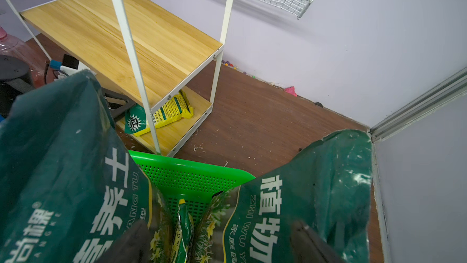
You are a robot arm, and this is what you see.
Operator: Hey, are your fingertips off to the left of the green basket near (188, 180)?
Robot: No
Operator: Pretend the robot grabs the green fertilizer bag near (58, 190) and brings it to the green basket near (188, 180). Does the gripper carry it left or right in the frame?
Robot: Right
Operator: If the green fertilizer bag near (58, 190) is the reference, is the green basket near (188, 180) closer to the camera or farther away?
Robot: Farther
